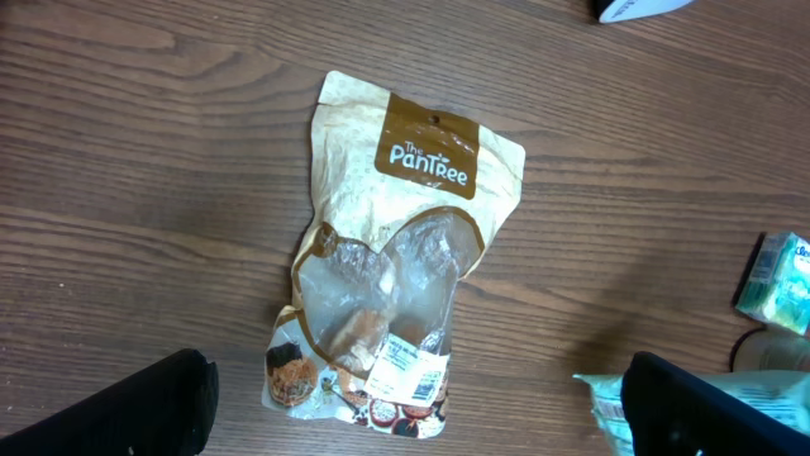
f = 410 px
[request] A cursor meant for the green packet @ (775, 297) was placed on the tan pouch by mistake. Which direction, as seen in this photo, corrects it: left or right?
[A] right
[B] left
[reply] A
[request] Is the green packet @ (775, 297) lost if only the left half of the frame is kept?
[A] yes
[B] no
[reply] A
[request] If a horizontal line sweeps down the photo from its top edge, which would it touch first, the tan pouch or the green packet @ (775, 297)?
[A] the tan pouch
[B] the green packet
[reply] A
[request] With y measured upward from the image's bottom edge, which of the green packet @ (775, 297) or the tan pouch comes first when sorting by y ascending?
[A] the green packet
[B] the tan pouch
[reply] A
